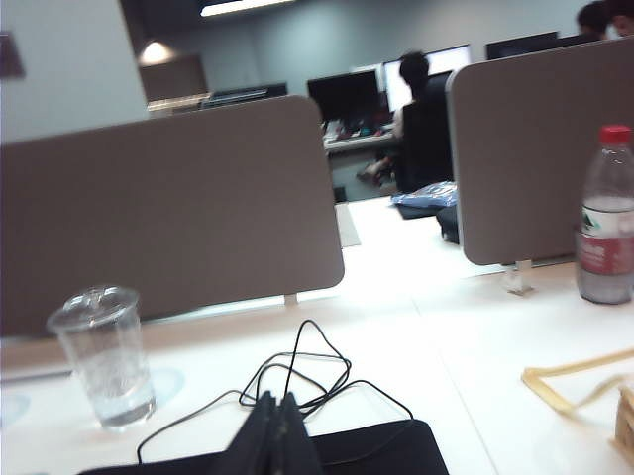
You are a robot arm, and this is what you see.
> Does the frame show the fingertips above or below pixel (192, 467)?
Above.
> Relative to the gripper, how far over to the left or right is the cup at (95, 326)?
Left: 9.2 inches.
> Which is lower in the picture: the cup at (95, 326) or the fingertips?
The fingertips.
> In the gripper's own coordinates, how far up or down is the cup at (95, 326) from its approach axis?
Down: 9.6 inches.
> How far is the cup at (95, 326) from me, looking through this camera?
18.6 inches.
